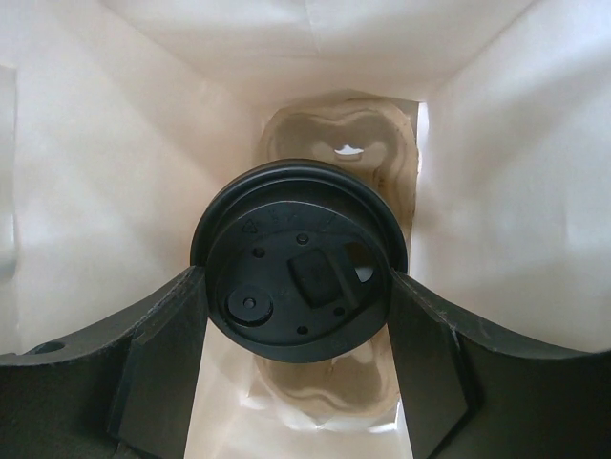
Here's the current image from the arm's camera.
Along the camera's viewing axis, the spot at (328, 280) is 140 mm out.
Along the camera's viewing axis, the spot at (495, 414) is 66 mm out.
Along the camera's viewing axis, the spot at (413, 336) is 111 mm out.
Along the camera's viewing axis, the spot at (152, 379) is 89 mm out.
